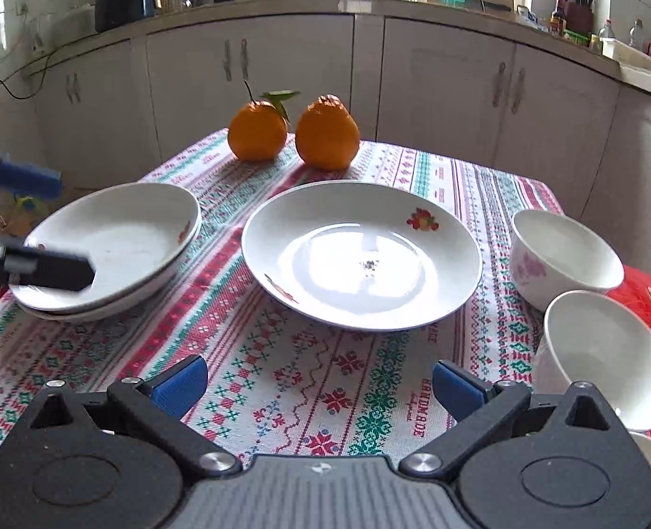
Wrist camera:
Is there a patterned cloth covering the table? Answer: Yes, there is.
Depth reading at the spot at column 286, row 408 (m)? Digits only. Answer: 0.181
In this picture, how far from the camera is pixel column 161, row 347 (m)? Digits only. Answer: 0.209
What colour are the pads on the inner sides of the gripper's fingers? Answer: The pads on the gripper's fingers are blue.
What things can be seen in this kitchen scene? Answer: There are white plates, white bowls, two orange fruits, a patterned tablecloth, kitchen cabinets and a black gripper.
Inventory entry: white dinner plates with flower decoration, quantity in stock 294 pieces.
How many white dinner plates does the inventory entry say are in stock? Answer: The inventory entry says 294 pieces are in stock.
